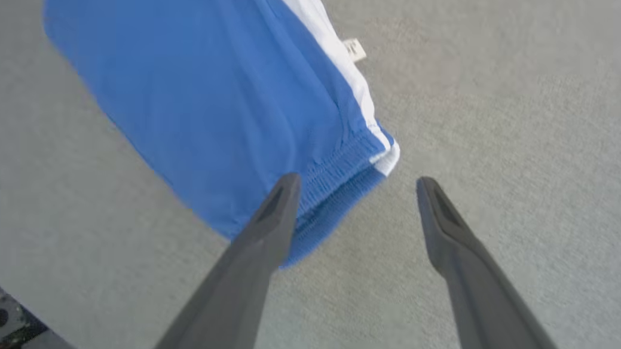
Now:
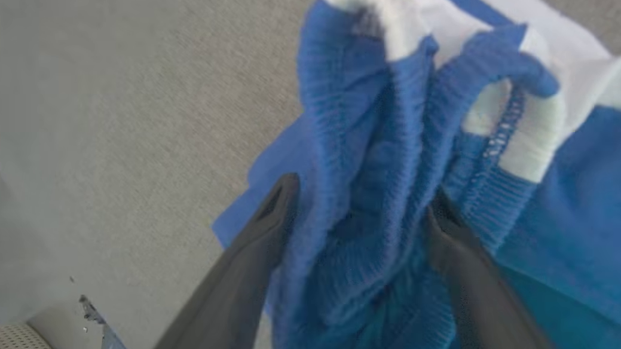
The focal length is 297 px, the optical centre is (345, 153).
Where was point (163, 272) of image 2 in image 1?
[99, 185]
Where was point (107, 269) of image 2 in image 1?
[31, 199]
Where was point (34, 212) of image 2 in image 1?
out of view
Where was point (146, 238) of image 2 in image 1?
[83, 158]
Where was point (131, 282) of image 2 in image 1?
[60, 204]
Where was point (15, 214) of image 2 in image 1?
out of view
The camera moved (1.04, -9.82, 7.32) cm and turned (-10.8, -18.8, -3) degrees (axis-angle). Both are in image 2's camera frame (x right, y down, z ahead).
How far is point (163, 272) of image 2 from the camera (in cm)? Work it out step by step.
Match in image 1: (99, 185)
Lens distortion: small
Without the rotation = (99, 185) rotated by (10.8, 18.8, 3) degrees = (232, 119)
Parallax in y = 119 - 272 = -153 px
Pixels from centre = 119 - 153 = -34 px
Depth = (focal length * move down - pixels from centre * move ahead) / parallax = (297 * (-9.82) - (-34) * 7.32) / (-153) = (-2916.54 - (-248.88)) / (-153) = -2667.66 / (-153) = 17.4 cm
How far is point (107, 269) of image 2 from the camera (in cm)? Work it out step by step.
Match in image 1: (31, 199)
Lens distortion: too large to triangulate
Depth by eye ≈ 19.1 cm
